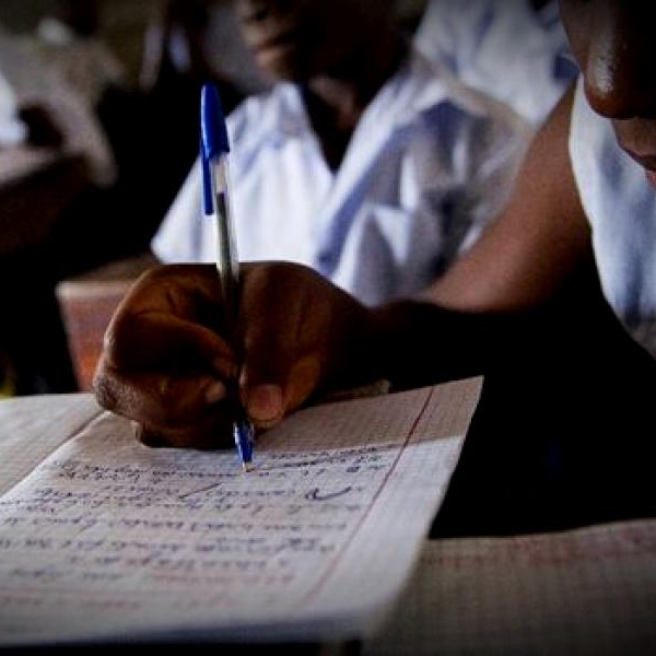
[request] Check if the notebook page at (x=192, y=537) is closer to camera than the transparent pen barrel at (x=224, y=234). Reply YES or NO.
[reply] YES
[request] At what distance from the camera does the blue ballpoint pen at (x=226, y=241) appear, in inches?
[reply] 23.2 in
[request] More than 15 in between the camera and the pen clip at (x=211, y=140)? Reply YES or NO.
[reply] YES
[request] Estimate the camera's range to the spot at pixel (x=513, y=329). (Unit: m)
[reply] 0.800 m
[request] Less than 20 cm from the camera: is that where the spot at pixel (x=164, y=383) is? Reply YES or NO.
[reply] NO
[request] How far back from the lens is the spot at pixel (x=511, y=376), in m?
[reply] 0.757 m
